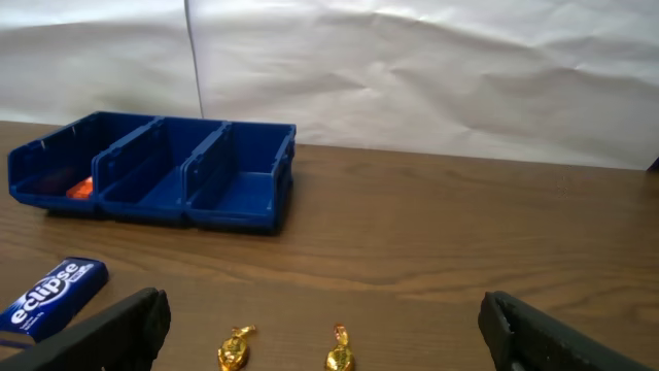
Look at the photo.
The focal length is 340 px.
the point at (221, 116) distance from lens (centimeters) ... 59
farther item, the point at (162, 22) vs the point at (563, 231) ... point at (162, 22)
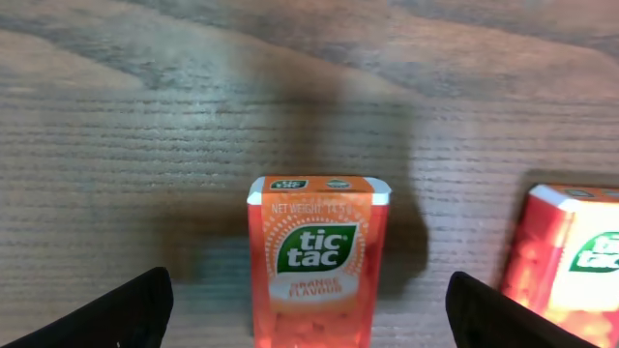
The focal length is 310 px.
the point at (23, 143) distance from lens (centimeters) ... 9
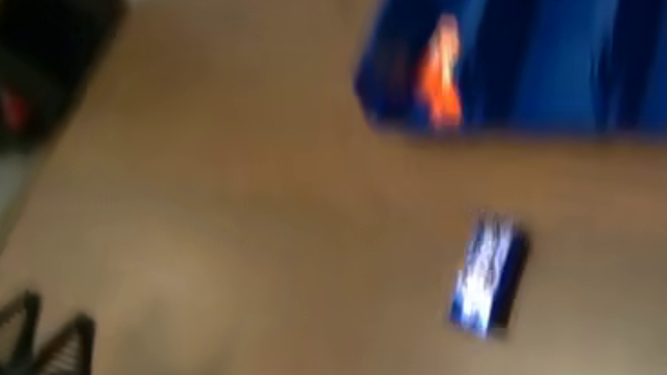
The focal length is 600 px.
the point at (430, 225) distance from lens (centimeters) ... 49
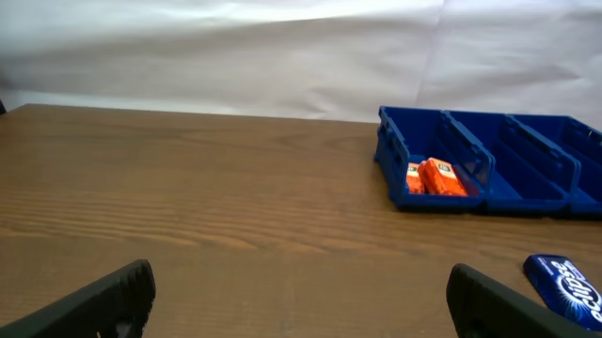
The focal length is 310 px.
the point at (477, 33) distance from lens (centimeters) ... 50
